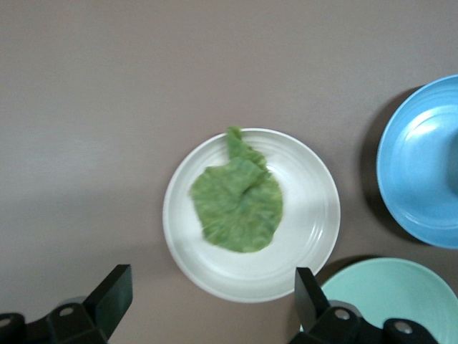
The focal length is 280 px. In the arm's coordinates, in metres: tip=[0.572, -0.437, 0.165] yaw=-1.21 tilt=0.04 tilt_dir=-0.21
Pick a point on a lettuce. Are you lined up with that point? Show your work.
Lettuce: at (239, 209)
Spot straight below the gripper: (219, 221)
Error right in the image: about 0.022 m
Error up in the image: about 0.014 m
Image right, in the arm's axes = (cos(yaw), sin(yaw)) = (cos(-1.21), sin(-1.21)) = (0.353, -0.936)
Image up, in the arm's axes = (-sin(yaw), cos(yaw)) = (0.936, 0.353)
Move = error right * image right + error up * image up = 0.022 * (0.353, -0.936) + 0.014 * (0.936, 0.353) = (0.021, -0.016) m
New position = tip + move = (0.572, -0.437) + (0.021, -0.016) = (0.593, -0.453) m
Distance to move = sqrt(0.021^2 + (-0.016)^2) = 0.026 m
Lined up (within 0.02 m)? 0.026 >= 0.02, so no
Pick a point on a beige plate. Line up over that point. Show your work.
Beige plate: at (315, 236)
Spot straight below the gripper: (219, 221)
Error right in the image: about 0.111 m
Error up in the image: about -0.020 m
Image right, in the arm's axes = (cos(yaw), sin(yaw)) = (cos(-1.21), sin(-1.21)) = (0.353, -0.936)
Image up, in the arm's axes = (-sin(yaw), cos(yaw)) = (0.936, 0.353)
Move = error right * image right + error up * image up = 0.111 * (0.353, -0.936) + (-0.020) * (0.936, 0.353) = (0.020, -0.111) m
New position = tip + move = (0.572, -0.437) + (0.020, -0.111) = (0.592, -0.548) m
Distance to move = sqrt(0.020^2 + (-0.111)^2) = 0.113 m
Already lined up (within 0.02 m)? 0.113 >= 0.02, so no
